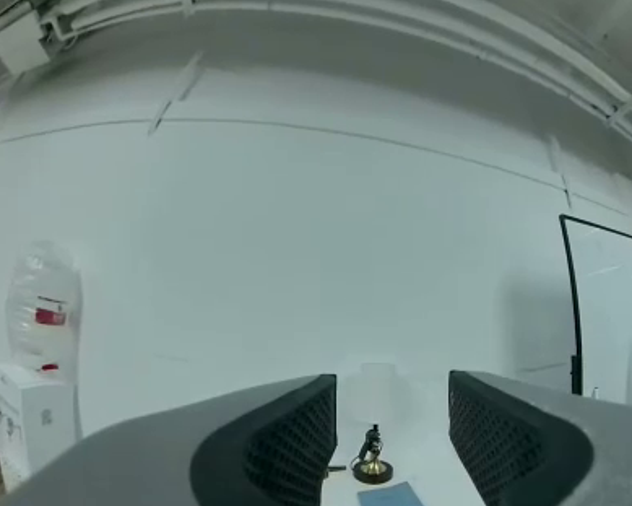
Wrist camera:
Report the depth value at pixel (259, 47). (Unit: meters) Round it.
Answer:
1.54
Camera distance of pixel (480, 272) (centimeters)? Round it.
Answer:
93
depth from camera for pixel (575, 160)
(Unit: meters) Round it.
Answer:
1.15
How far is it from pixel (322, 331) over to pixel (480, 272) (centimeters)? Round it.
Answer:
74
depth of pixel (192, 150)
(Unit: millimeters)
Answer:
1215
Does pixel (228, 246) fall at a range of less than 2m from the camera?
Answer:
Yes
